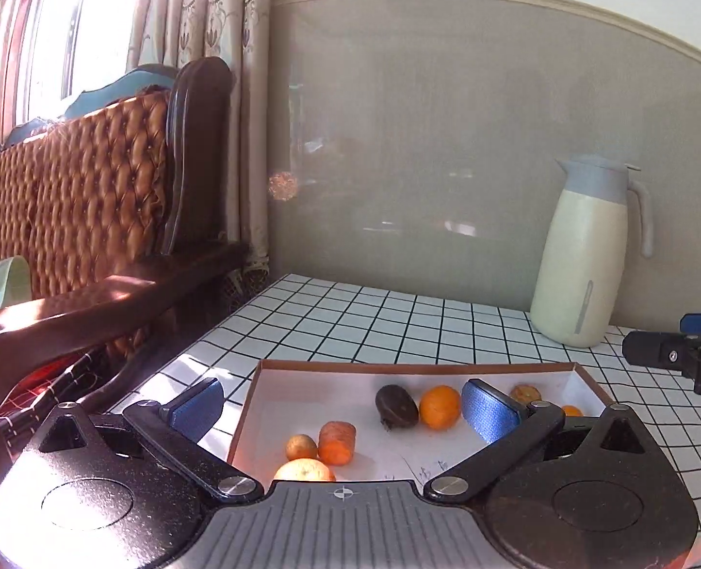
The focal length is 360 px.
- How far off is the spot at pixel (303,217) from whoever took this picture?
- 66.3 centimetres
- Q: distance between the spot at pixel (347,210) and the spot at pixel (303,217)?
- 8.6 centimetres
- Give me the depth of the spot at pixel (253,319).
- 49.0 centimetres
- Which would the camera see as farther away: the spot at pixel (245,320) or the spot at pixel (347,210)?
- The spot at pixel (347,210)
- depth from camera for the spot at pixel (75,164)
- 55.2 centimetres
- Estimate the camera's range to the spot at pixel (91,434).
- 6.5 centimetres
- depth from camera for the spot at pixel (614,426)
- 7.3 centimetres
